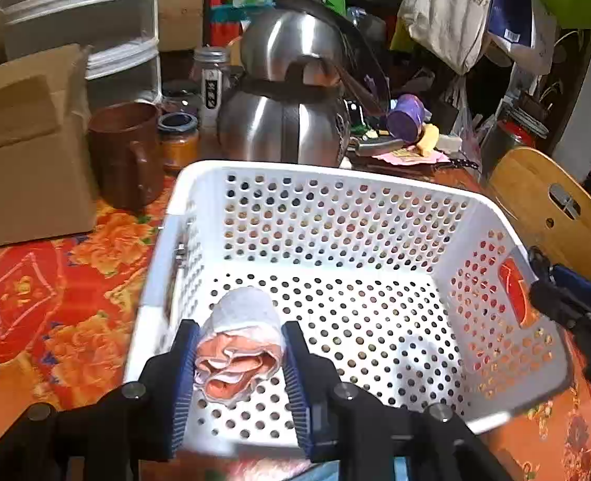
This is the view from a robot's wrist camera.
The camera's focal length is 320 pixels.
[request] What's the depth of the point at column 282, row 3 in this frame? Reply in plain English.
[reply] Maybe 27.2 centimetres.
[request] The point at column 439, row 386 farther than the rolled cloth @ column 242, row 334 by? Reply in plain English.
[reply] Estimated 16.4 centimetres.
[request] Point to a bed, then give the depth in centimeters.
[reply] There isn't a bed in this view.
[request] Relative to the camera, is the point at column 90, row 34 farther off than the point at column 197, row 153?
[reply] no
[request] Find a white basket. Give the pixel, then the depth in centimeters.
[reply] column 315, row 208, 29.0 centimetres
